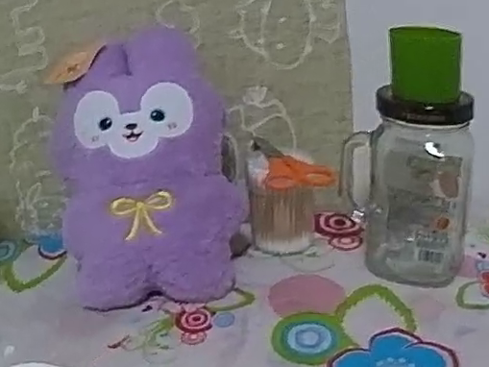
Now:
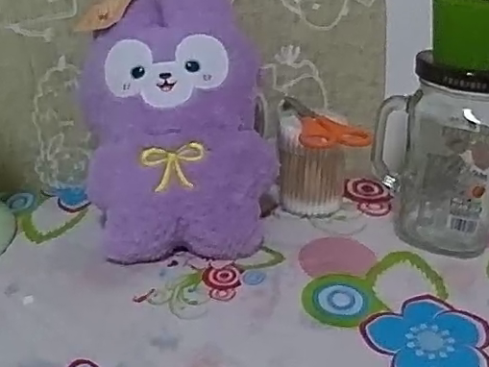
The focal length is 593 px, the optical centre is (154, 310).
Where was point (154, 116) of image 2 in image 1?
[122, 167]
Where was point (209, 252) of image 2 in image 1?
[182, 296]
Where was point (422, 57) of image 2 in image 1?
[381, 93]
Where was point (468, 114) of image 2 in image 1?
[429, 147]
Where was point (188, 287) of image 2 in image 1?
[161, 332]
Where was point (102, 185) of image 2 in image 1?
[76, 236]
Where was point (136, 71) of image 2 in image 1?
[104, 123]
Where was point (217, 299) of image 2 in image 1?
[188, 343]
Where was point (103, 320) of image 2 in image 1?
out of view
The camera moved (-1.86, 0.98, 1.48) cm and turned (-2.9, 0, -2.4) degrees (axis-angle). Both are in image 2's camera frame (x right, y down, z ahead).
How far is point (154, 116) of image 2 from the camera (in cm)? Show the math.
In image 1: (122, 167)
Lens distortion: too large to triangulate
Depth by eye: about 39.5 cm
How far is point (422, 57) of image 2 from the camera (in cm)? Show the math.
In image 1: (381, 93)
Lens distortion: too large to triangulate
Depth by eye: about 34.9 cm
